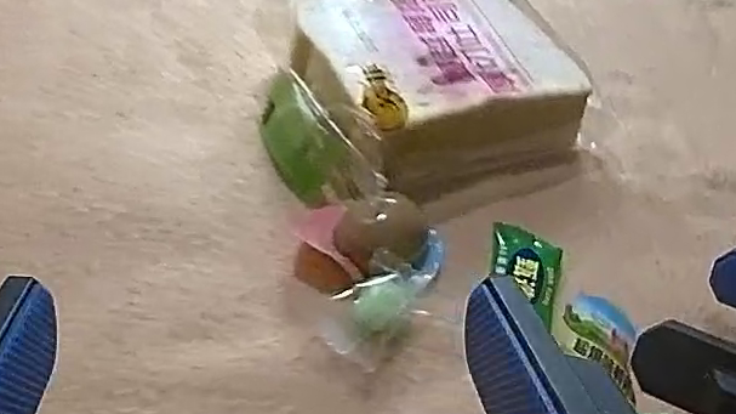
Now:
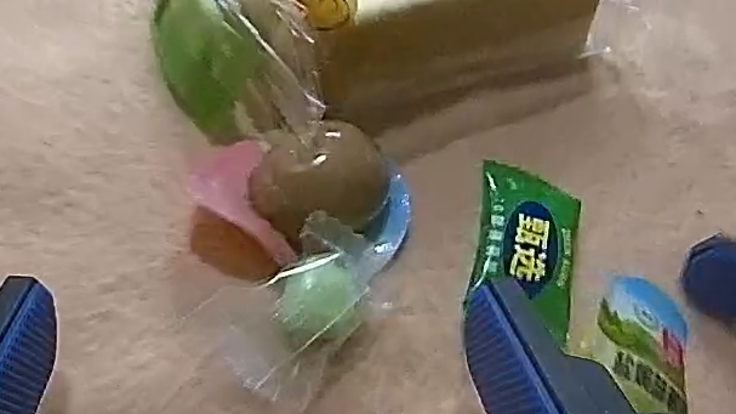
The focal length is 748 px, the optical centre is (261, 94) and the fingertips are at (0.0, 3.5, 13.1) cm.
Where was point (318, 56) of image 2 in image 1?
[382, 149]
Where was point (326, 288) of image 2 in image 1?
[386, 296]
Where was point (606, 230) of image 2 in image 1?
[583, 270]
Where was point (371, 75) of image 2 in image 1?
[418, 163]
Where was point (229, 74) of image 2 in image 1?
[321, 160]
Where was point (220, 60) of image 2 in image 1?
[314, 150]
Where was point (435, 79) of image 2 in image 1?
[462, 166]
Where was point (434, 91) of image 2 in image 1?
[461, 175]
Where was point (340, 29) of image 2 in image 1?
[397, 131]
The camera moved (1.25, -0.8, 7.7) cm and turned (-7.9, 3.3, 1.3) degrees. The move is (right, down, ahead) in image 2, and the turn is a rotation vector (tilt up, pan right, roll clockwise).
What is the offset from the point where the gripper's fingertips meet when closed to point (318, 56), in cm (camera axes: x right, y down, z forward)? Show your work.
Match in image 1: (382, 149)
Lens distortion: too large to triangulate
Depth by eye ≈ 15.3 cm
Right of the camera = (x − centre x) × depth / focal length = (318 − 261) × 15.3 / 748 = 1.2 cm
Down from the camera = (y − centre y) × depth / focal length = (56 − 94) × 15.3 / 748 = -0.8 cm
Offset = (right, down, depth) − fingertips = (1.2, -0.8, 15.3) − (0.0, 3.5, 13.1) = (1.2, -4.3, 2.2) cm
Would the fingertips close on that exact spot? no
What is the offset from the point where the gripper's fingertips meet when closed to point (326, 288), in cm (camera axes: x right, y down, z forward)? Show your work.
Match in image 1: (386, 296)
Lens distortion: small
With the camera's turn undone = (386, 296) rotated by (7.9, -3.3, -1.3) degrees = (343, 185)
Parallax in y = 185 − 288 = -103 px
Pixels from centre = 185 − 94 = 91 px
Depth = (focal length × move down − pixels from centre × move ahead) / parallax = (748 × (-0.8) − 91 × 7.7) / (-103) = (-598.4 − 700.7) / (-103) = -1299.1 / (-103) = 12.6 cm
Right of the camera = (x − centre x) × depth / focal length = (326 − 261) × 12.6 / 748 = 1.1 cm
Down from the camera = (y − centre y) × depth / focal length = (288 − 94) × 12.6 / 748 = 3.3 cm
Offset = (right, down, depth) − fingertips = (1.1, 3.3, 12.6) − (0.0, 3.5, 13.1) = (1.1, -0.2, -0.5) cm
Would the fingertips close on that exact spot? yes
